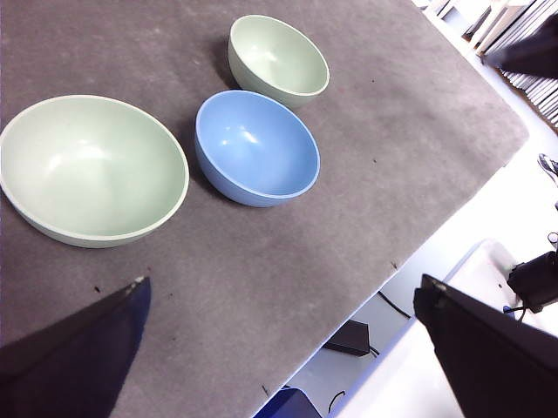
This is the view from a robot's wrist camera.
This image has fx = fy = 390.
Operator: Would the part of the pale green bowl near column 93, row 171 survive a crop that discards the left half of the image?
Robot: No
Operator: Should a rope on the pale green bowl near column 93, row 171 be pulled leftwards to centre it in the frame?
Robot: No
